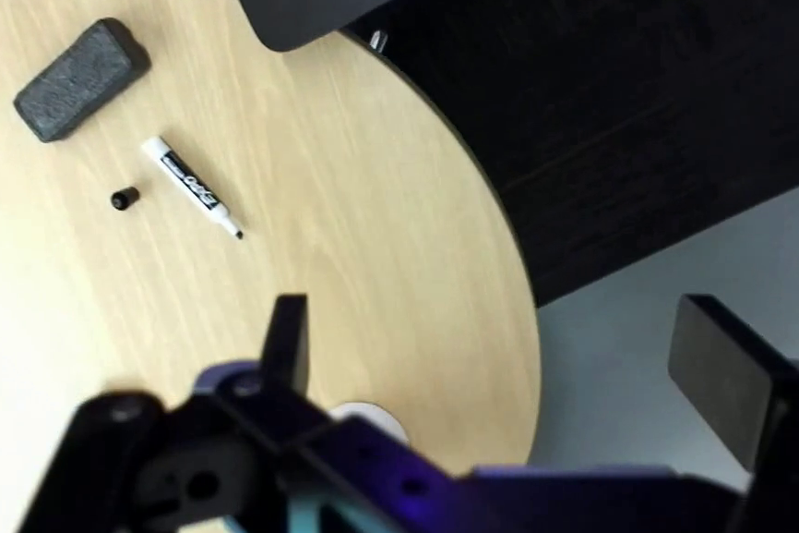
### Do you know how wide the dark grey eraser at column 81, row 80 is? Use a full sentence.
The estimated width of the dark grey eraser at column 81, row 80 is 0.055 m.

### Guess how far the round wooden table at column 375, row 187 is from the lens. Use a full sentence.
The round wooden table at column 375, row 187 appears at a camera distance of 0.592 m.

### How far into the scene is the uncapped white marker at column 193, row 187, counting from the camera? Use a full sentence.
Seen from the camera, the uncapped white marker at column 193, row 187 lies at a depth of 0.612 m.

